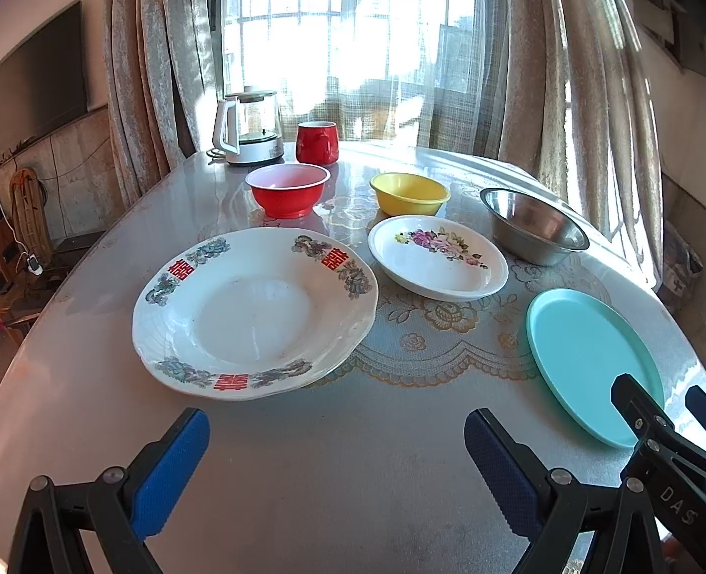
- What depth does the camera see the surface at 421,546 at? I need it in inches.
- 4.9 inches
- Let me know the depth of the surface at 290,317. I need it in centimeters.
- 25.1 centimeters
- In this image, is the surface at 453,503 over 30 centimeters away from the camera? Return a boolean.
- False
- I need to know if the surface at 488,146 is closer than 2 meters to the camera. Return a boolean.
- True
